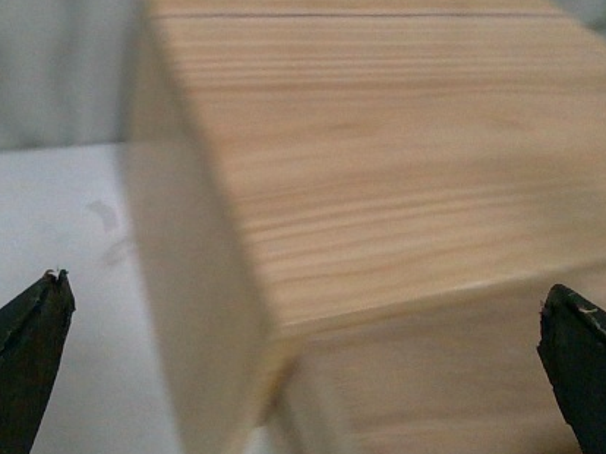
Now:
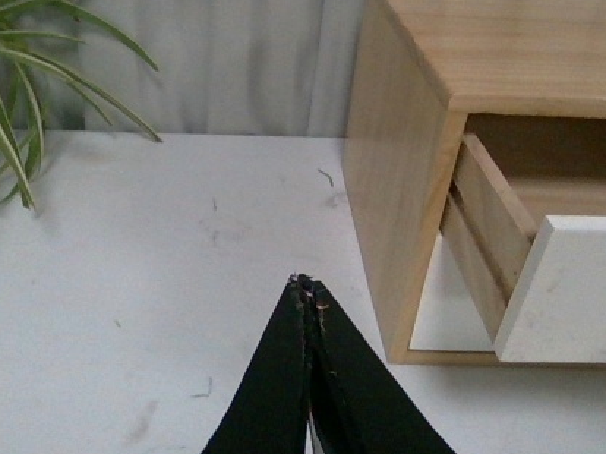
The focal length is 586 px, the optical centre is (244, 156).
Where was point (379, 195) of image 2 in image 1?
[171, 308]
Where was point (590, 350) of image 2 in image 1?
out of view
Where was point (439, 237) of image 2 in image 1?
[256, 437]
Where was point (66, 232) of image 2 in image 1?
out of view
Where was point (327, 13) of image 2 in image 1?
[86, 13]
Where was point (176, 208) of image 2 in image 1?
out of view
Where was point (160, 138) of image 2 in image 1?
out of view
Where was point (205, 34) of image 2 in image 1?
out of view
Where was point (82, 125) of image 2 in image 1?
out of view
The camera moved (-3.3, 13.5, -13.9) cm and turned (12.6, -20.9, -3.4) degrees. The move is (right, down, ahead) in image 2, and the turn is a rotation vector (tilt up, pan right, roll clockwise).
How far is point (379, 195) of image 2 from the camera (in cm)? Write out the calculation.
Match in image 1: (171, 308)
Lens distortion: small
Without the rotation = (171, 308) rotated by (-12.6, 20.9, 3.4) degrees = (378, 464)
Shift in y = 464 - 195 = 269 px
Pixels from centre = 464 - 156 = 308 px
Depth = (focal length × move down - pixels from centre × move ahead) / shift = (586 × 13.5 - 308 × (-13.9)) / 269 = (7911 - (-4281.2)) / 269 = 12192.2 / 269 = 45.3 cm
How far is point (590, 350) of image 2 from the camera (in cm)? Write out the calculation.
Match in image 1: out of view, so can't triangulate
Depth ≈ 26.4 cm
